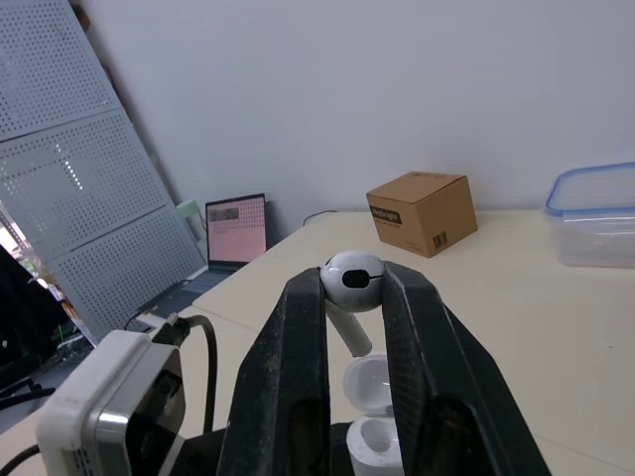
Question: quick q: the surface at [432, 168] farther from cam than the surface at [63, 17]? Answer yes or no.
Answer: No.

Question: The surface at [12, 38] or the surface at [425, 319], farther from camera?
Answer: The surface at [12, 38].

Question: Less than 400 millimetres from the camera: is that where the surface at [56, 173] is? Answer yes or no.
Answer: No.

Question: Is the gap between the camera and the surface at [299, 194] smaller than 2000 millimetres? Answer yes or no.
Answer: Yes.

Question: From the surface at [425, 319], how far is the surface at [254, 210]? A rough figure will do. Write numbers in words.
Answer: Nine hundred eighty-five millimetres.

